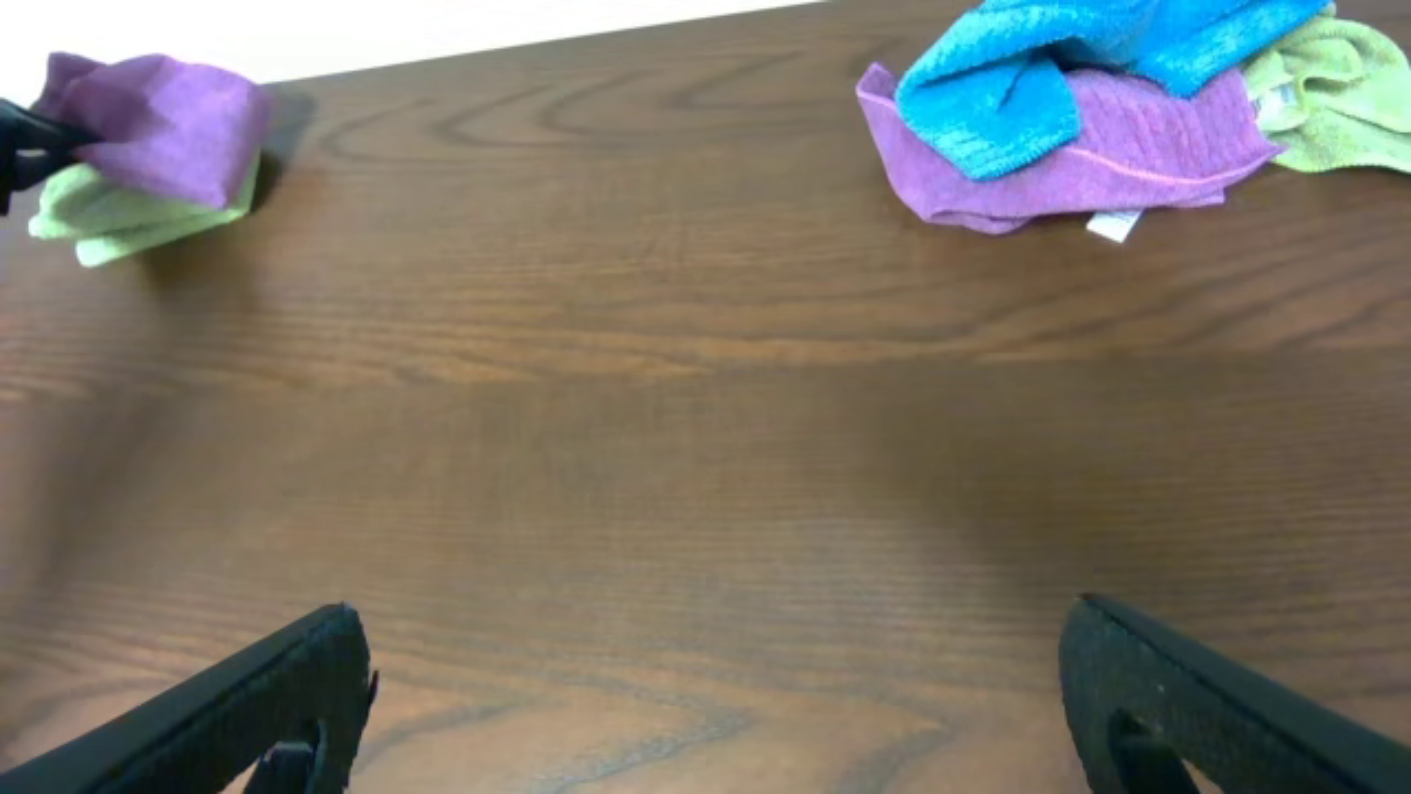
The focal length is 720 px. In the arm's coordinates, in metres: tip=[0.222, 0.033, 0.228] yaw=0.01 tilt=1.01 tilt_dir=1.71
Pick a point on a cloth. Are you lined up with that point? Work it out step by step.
Cloth: pixel (1162, 151)
Where the gripper would land if lowered straight down: (819, 789)
Error right in the image ≈ 0.205 m
Error up in the image ≈ 0.286 m
Image right, in the arm's axes = (cos(yaw), sin(yaw)) = (cos(0.01), sin(0.01)) = (1.000, 0.010)
Image up, in the arm's axes = (-sin(yaw), cos(yaw)) = (-0.010, 1.000)
Move = error right × image right + error up × image up = 0.205 × (1.000, 0.010) + 0.286 × (-0.010, 1.000) = (0.202, 0.288) m
Goal = tip + move = (0.222, 0.033) + (0.202, 0.288) = (0.424, 0.321) m
Distance to move = √(0.202² + 0.288²) = 0.352 m
Lined up (within 0.02 m)? 0.352 ≥ 0.02, so no
